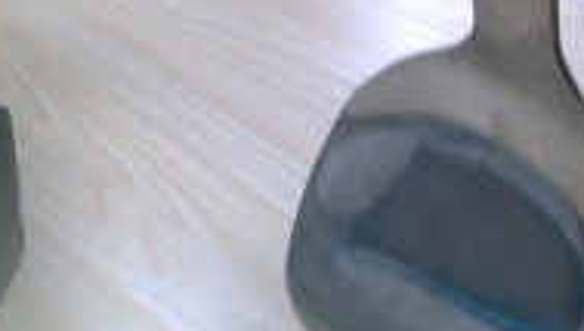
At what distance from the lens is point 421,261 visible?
6.13 inches

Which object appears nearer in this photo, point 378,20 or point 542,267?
point 542,267

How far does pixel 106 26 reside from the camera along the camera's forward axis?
40.5 centimetres

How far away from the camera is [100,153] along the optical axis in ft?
1.05

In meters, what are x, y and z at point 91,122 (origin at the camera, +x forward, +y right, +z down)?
(0.337, -0.102, -0.022)

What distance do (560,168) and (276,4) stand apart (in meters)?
0.30

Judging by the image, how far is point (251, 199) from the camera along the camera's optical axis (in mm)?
289

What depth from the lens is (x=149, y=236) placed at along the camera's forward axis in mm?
279

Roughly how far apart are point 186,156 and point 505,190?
7.74 inches

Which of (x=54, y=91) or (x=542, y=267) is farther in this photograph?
(x=54, y=91)

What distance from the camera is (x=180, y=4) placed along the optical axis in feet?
1.36

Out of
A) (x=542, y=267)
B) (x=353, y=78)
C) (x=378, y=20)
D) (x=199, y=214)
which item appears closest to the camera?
(x=542, y=267)

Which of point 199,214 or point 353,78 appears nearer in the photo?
point 199,214

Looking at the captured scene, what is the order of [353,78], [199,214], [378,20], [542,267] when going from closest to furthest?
[542,267]
[199,214]
[353,78]
[378,20]

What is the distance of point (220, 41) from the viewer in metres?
0.38

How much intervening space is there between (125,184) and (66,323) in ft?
0.23

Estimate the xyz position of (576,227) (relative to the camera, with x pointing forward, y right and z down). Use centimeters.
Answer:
(13.1, 5.3, 1.1)

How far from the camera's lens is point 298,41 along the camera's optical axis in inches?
14.62

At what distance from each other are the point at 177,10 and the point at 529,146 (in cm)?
31.6

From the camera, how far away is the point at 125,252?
0.27 metres

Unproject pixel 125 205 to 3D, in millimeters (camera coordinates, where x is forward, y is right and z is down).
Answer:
(293, -73, 17)

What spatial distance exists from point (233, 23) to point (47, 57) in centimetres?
11.1

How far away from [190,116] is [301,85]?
0.193 feet
